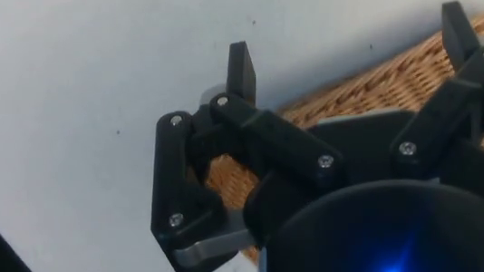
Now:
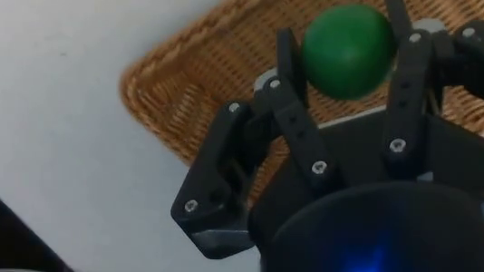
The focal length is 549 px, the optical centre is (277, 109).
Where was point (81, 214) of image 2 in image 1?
[98, 269]
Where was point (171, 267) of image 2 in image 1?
out of view
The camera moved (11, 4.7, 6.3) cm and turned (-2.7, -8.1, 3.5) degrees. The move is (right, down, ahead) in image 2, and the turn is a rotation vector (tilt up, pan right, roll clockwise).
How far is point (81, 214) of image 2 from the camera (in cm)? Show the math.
Match in image 1: (98, 269)
Lens distortion: small
With the camera's turn undone = (98, 269) rotated by (2.7, 8.1, -3.5) degrees = (191, 244)
Shift in x = 191 - 81 = 110 px
Pixels from centre = 191 - 277 = -86 px
Depth = (focal length * move right - pixels from centre * move ahead) / shift = (549 * 11 - (-86) * 6.3) / 110 = (6039 - (-541.8)) / 110 = 6580.8 / 110 = 59.8 cm
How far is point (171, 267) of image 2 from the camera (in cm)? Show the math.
Match in image 1: out of view, so can't triangulate
Estimated depth: about 64.3 cm
